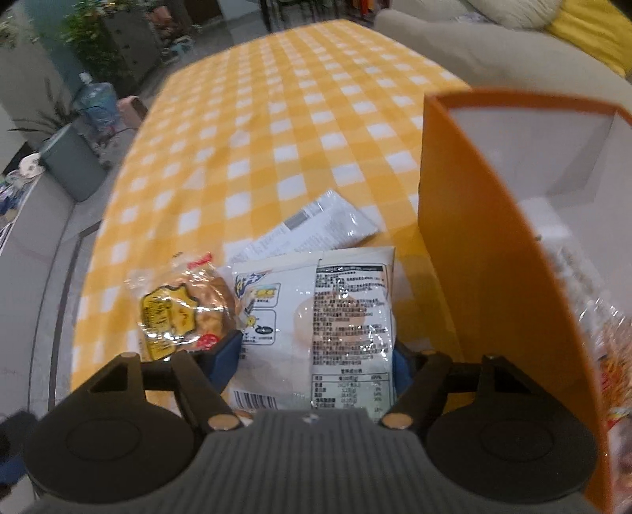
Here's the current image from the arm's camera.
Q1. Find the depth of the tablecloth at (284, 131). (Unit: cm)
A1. 33.8 cm.

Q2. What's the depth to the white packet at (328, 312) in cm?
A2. 14.6 cm.

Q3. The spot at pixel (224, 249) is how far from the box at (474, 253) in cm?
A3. 20.1 cm.

